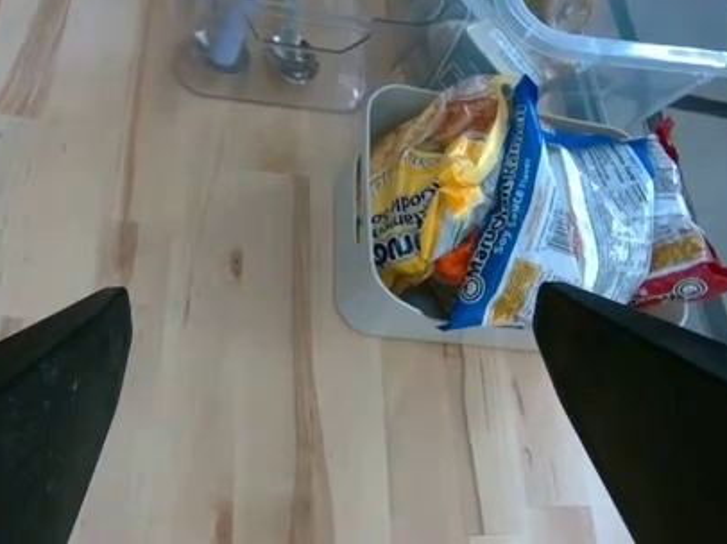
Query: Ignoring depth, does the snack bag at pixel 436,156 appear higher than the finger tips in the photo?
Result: Yes
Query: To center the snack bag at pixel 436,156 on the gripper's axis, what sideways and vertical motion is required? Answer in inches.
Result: Right 2.6 in and down 0.9 in
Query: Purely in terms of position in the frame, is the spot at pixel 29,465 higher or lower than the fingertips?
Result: Lower
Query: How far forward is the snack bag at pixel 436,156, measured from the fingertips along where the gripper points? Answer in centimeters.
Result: Around 20.6 cm
